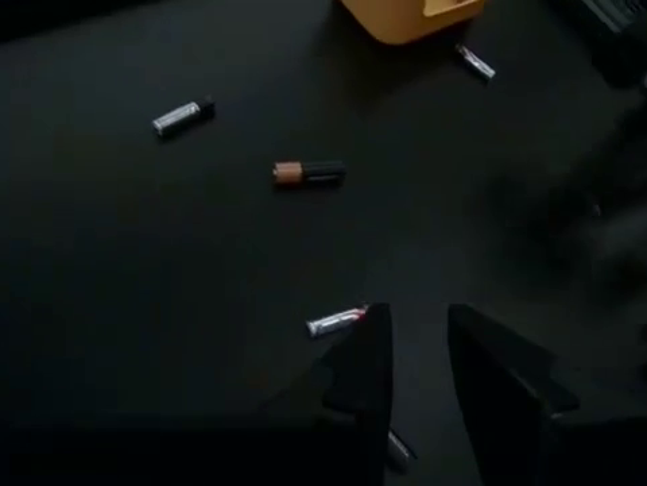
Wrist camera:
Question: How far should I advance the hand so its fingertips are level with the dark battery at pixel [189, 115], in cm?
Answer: about 21.1 cm

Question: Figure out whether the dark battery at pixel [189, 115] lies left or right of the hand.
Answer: left

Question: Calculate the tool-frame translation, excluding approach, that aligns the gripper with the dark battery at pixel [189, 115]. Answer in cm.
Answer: left by 14.0 cm, up by 3.8 cm

